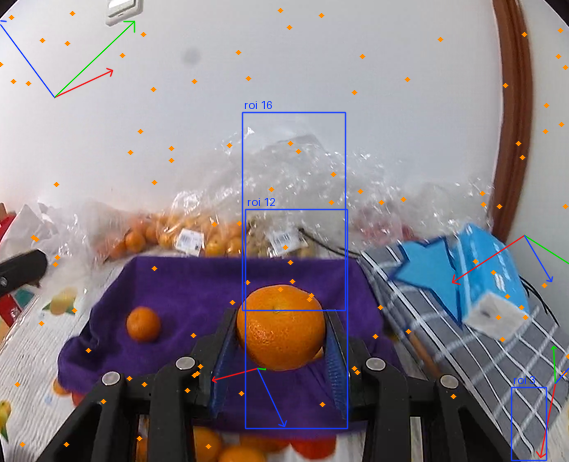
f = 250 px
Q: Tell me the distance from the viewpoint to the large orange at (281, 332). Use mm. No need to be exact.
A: 95
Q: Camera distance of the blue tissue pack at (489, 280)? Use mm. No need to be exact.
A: 204
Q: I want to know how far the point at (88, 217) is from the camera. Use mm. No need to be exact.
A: 308
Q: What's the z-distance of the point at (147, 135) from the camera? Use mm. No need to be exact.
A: 417
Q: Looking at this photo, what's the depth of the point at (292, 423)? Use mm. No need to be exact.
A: 151
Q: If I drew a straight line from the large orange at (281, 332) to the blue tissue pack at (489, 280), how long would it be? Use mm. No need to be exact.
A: 252
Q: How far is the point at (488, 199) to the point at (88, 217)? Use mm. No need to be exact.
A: 794
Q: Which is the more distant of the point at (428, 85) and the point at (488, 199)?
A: point at (488, 199)
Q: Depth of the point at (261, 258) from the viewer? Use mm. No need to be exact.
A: 333
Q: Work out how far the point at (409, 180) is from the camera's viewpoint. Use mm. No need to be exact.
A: 439
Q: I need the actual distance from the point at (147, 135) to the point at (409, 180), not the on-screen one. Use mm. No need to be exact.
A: 513
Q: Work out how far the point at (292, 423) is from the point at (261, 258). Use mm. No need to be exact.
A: 216
